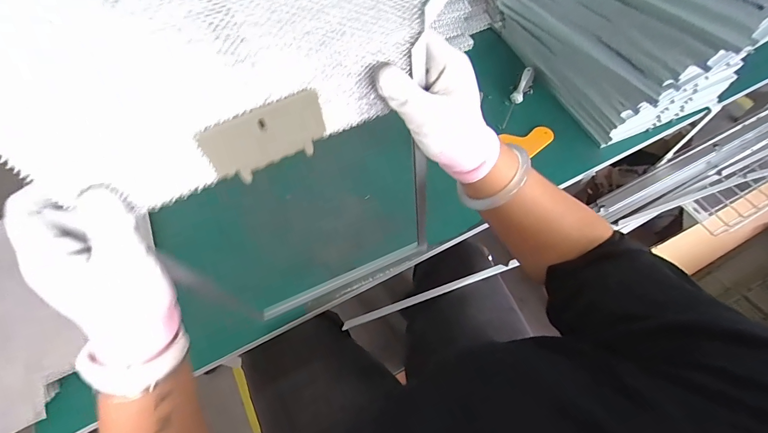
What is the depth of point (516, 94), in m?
0.71
